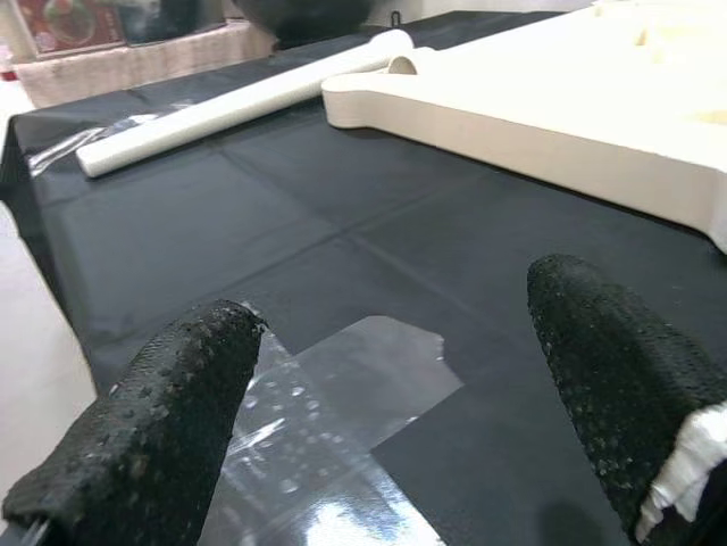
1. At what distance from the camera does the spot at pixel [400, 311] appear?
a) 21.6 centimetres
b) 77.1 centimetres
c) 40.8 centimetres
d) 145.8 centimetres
a
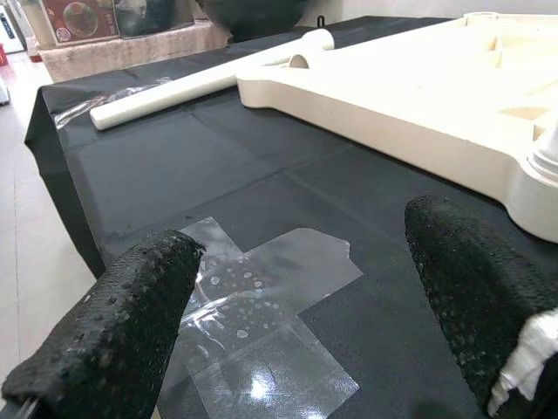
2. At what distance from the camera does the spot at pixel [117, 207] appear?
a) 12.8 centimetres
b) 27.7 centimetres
b
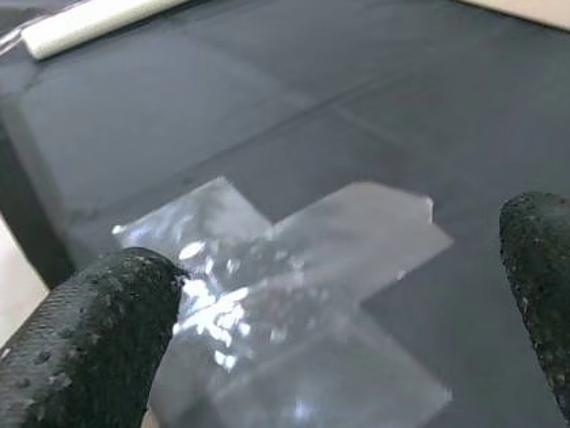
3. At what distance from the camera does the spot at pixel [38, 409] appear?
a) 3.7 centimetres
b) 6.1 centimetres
b
